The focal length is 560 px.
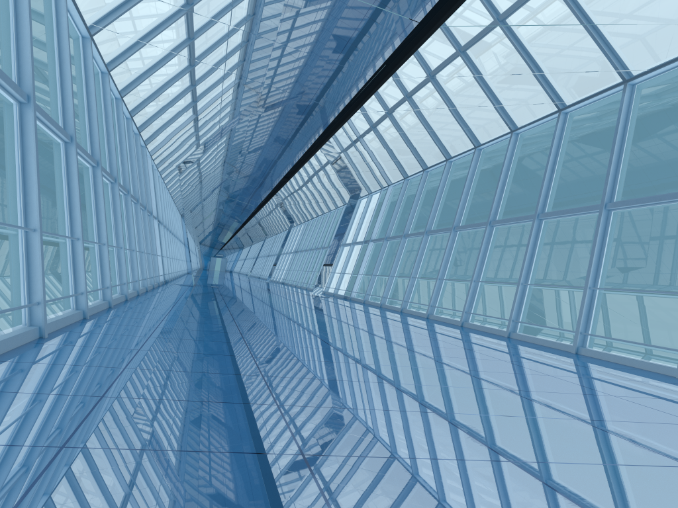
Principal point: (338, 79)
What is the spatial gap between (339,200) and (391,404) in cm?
2407

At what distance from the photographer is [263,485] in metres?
2.10

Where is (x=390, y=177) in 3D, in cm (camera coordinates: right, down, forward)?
(188, 355, 2025)

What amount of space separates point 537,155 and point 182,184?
25.6 metres

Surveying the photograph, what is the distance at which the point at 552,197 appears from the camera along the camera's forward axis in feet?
127

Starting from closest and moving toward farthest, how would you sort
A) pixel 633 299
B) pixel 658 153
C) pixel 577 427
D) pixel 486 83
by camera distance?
pixel 577 427
pixel 486 83
pixel 633 299
pixel 658 153

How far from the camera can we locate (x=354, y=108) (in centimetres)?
1026

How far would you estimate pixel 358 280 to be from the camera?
21.5 m

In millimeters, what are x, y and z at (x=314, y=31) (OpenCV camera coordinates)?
(-316, -630, 7337)

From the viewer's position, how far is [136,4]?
818cm

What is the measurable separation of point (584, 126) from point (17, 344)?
1742 inches

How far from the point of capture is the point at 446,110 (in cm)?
1064

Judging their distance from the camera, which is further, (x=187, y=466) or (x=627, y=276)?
(x=627, y=276)

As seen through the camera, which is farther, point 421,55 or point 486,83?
point 486,83

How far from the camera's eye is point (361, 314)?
1289 centimetres

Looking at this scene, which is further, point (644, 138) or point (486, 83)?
point (644, 138)

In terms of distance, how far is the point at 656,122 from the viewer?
45.0 meters

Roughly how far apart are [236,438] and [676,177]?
49.0 m

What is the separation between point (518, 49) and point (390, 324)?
6.14 meters

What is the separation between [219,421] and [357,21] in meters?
4.64

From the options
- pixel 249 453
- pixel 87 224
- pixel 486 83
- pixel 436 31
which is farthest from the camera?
pixel 87 224

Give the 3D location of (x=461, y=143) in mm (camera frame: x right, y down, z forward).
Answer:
(3161, 1650, 14506)

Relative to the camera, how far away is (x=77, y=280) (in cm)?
714
